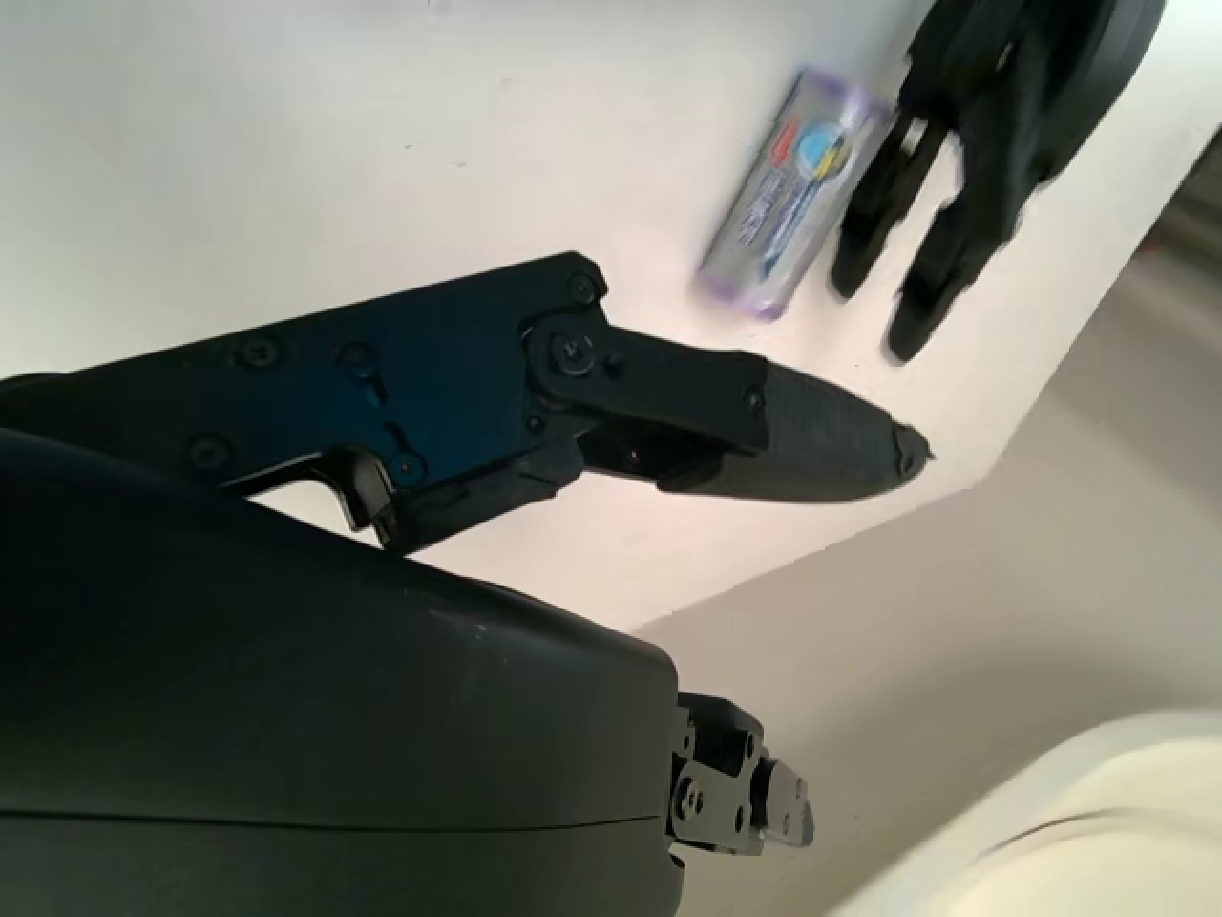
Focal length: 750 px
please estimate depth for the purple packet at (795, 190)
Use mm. Roughly 350 millimetres
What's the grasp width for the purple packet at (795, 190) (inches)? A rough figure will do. Roughly 2 inches
